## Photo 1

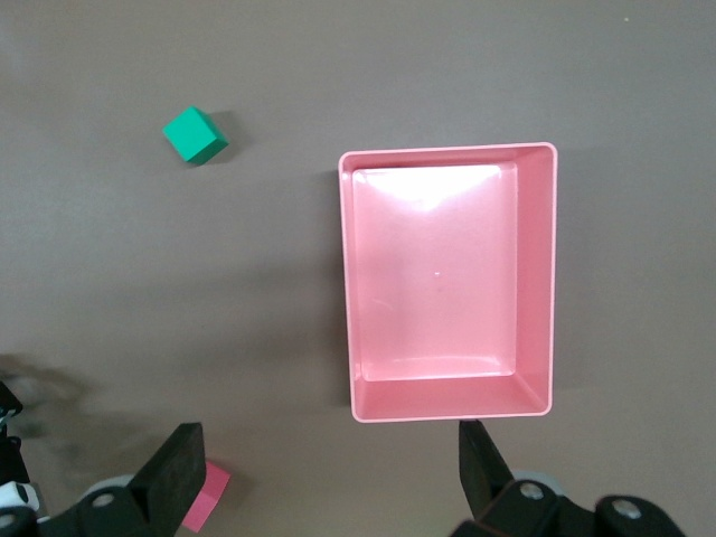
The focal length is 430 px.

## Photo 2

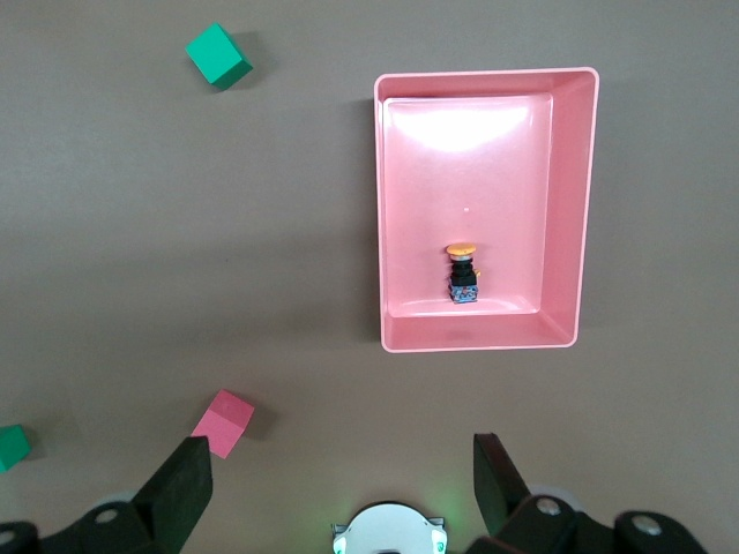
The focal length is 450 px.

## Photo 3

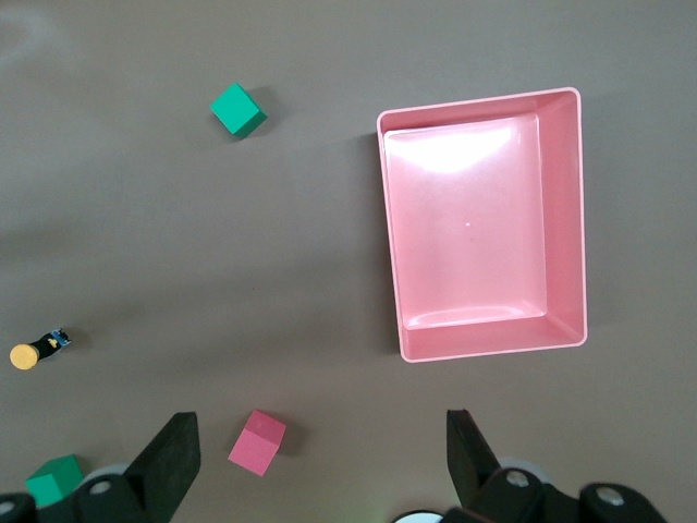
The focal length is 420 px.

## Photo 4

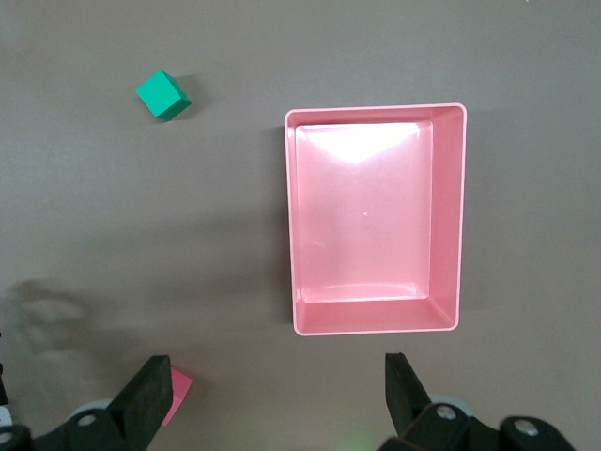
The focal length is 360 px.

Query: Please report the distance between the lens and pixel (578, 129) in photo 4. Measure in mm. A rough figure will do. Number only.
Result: 569
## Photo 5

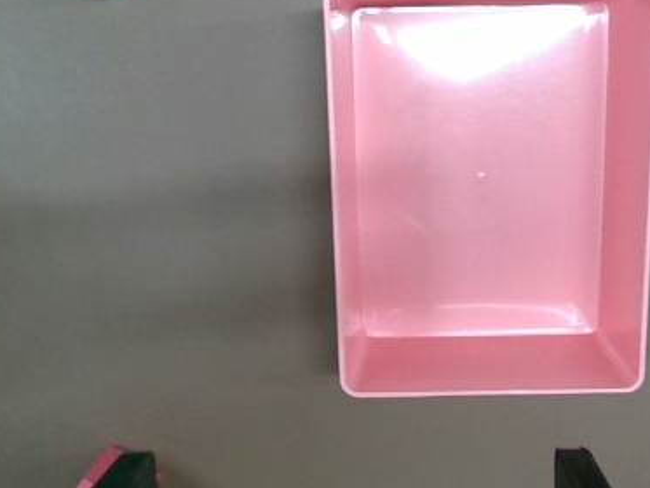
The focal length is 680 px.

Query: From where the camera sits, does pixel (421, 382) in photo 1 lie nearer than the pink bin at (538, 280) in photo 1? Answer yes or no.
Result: No
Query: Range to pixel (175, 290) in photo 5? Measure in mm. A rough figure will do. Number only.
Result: 651
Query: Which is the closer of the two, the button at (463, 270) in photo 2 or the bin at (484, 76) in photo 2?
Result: bin
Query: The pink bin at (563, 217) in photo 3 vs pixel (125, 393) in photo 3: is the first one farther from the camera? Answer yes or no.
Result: No
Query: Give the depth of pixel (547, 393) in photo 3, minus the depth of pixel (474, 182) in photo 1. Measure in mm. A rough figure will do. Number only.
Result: 88
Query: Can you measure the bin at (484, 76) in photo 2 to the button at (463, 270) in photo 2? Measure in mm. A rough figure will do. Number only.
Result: 239
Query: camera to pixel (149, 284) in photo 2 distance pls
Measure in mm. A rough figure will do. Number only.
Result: 639
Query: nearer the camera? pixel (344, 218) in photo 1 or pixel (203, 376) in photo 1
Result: pixel (344, 218) in photo 1
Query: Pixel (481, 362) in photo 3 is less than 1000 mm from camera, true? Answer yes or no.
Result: Yes
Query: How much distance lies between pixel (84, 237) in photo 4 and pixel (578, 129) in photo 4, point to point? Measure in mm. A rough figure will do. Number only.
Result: 827
